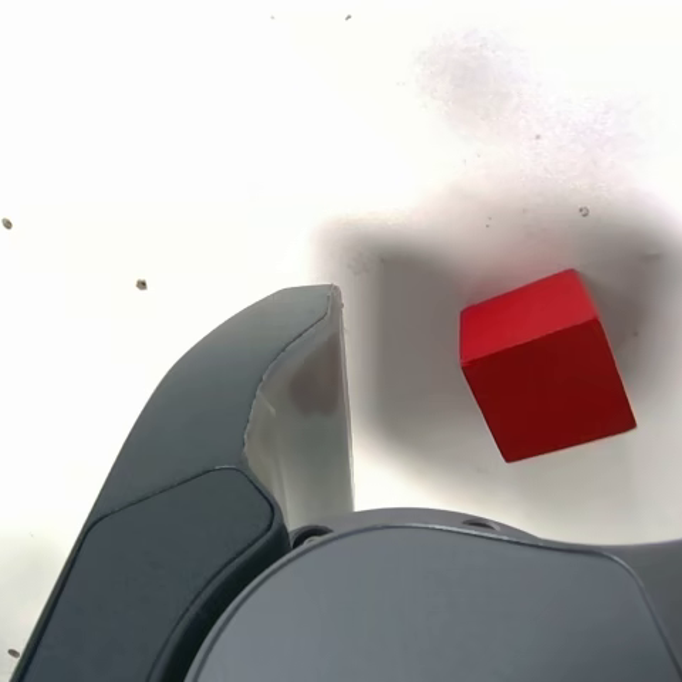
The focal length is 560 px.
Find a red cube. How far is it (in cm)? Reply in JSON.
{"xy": [539, 365], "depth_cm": 15.9}
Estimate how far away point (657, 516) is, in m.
0.22
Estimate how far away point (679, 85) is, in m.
0.15
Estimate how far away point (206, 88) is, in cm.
17.9
